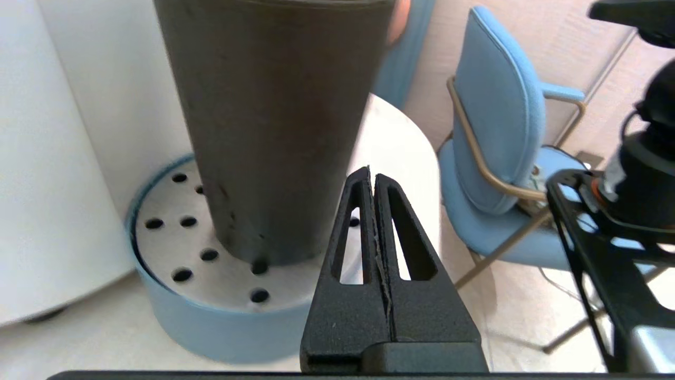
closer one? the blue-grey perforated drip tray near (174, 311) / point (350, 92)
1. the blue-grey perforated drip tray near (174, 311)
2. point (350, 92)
2. point (350, 92)
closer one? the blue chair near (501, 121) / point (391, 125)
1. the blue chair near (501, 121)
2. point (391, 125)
2. point (391, 125)
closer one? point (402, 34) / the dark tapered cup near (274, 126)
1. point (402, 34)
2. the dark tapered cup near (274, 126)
2. the dark tapered cup near (274, 126)
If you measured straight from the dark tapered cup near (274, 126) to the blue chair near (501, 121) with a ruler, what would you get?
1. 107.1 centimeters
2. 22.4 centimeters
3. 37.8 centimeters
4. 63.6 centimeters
4. 63.6 centimeters
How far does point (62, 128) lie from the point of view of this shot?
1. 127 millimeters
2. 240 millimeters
1. 127 millimeters
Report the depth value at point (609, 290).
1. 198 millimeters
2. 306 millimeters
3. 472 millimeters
2. 306 millimeters
